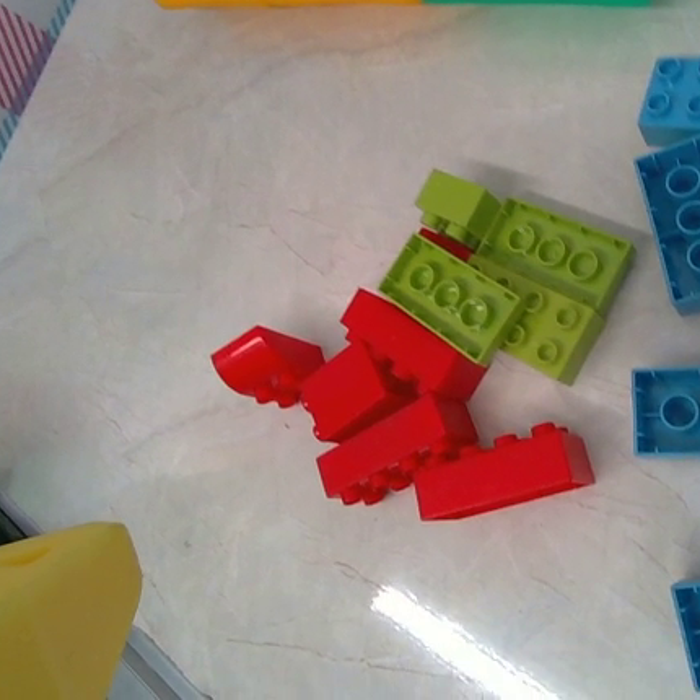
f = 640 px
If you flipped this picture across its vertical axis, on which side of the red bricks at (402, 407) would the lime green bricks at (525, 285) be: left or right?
Left.
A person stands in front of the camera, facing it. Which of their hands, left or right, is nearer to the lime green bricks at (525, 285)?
Left.
